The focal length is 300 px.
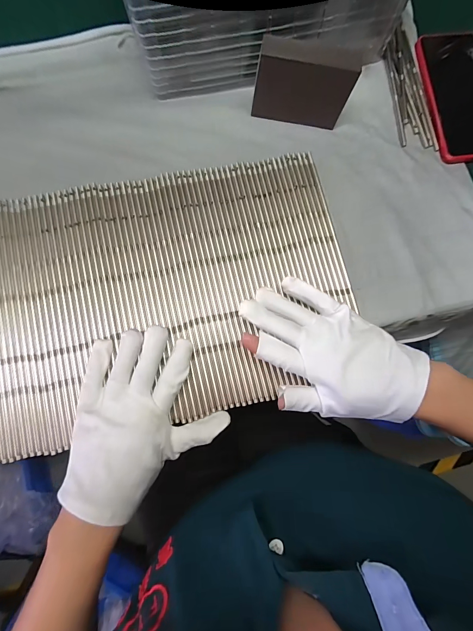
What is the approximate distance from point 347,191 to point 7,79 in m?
0.395

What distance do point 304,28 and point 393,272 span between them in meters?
0.267

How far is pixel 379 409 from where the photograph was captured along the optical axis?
0.840 ft

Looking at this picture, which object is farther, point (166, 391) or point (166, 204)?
point (166, 204)

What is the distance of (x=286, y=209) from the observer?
1.090 ft

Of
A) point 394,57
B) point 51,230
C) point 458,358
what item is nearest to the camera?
point 51,230

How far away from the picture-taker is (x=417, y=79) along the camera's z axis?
361mm

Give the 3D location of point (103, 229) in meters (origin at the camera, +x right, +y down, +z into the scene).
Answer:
(-0.139, -0.090, 0.317)

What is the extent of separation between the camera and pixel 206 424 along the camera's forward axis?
0.960 ft

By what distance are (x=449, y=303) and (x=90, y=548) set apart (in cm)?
40.9

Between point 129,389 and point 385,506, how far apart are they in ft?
0.720

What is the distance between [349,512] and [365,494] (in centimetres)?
2.2

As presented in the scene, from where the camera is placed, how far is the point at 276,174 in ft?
1.110

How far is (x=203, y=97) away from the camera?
0.353 meters

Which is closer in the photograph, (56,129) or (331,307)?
(331,307)

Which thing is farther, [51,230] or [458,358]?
[458,358]

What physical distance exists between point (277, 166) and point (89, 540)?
0.392 m

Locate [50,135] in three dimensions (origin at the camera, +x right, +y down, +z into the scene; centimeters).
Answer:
(-20.7, -20.0, 33.7)

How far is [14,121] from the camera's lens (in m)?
0.332

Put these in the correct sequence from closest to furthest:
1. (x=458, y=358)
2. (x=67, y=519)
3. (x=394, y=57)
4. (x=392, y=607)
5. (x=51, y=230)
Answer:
1. (x=392, y=607)
2. (x=67, y=519)
3. (x=51, y=230)
4. (x=394, y=57)
5. (x=458, y=358)

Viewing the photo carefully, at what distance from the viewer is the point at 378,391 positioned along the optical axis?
253 mm

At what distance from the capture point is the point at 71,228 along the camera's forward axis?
314 millimetres

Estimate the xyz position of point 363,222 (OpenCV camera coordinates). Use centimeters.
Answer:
(14.2, -10.3, 33.6)
